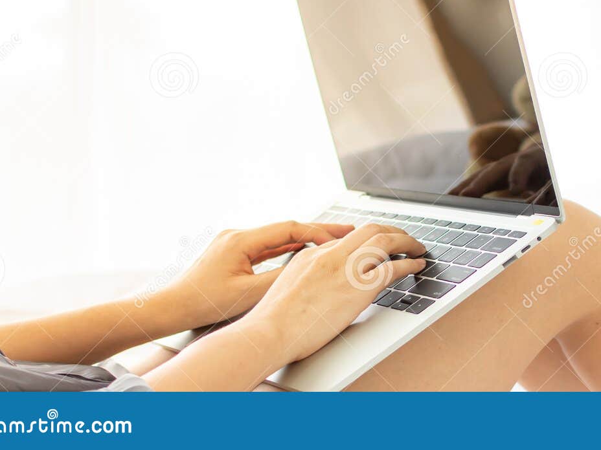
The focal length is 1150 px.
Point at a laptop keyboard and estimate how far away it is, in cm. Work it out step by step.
Position in the image: (440, 256)
Opposite edges: (317, 220), (522, 237)
Apparent span = √((522 − 317)² + (237 − 220)²) = 206 px
Actual span ≈ 15.4 cm
Distance = focal length × actual span ÷ apparent span = 1150 × 15.4 ÷ 206 = 86.0 cm
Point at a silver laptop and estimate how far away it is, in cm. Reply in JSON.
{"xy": [424, 141], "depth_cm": 97.2}
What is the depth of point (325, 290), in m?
0.78
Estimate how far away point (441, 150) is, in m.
0.96
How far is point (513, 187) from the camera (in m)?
0.90
